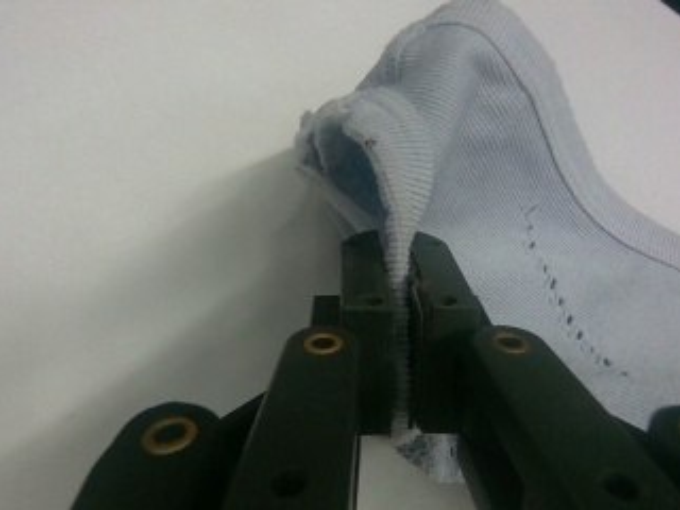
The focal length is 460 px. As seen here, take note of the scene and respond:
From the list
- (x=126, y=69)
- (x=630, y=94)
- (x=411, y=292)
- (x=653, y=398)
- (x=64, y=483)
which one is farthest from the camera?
(x=630, y=94)

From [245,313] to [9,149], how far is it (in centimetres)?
10.3

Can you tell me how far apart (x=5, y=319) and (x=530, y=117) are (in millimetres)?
184

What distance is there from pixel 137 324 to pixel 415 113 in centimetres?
10.5

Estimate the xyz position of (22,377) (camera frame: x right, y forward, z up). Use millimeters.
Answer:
(-90, 131, -35)

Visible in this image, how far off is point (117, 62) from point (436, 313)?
0.182m

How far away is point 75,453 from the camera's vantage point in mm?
125

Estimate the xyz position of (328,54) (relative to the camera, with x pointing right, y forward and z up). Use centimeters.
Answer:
(-0.6, 22.5, 9.8)

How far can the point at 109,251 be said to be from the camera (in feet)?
0.505

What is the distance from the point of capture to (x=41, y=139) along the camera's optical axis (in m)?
0.168

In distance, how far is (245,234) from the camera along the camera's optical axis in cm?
16.8

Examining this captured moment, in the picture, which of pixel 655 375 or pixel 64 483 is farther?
pixel 655 375

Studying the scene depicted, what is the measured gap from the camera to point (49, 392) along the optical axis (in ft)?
0.429

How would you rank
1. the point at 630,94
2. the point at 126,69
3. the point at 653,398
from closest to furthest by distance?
the point at 653,398
the point at 126,69
the point at 630,94

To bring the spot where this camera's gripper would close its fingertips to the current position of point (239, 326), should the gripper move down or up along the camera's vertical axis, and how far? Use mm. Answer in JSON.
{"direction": "down", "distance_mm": 21}

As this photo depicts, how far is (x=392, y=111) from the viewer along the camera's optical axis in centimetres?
10.9

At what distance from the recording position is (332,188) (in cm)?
13.2

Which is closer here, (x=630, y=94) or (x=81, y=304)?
(x=81, y=304)

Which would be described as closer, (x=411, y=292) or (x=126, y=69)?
(x=411, y=292)

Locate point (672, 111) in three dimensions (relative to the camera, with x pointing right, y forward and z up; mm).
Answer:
(197, 269, 85)

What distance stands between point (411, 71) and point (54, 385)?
135 mm

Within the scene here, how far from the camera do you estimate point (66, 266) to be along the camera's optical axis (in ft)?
0.487

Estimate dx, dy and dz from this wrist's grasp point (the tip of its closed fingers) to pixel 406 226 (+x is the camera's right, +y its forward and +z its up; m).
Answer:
(0.003, -0.014, 0.008)

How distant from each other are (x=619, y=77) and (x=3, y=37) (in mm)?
316

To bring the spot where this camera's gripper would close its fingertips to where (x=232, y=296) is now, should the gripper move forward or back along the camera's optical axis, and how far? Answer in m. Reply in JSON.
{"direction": "forward", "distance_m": 0.045}

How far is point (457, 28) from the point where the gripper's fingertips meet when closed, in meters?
0.072

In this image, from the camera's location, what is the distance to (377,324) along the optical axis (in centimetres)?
8.1
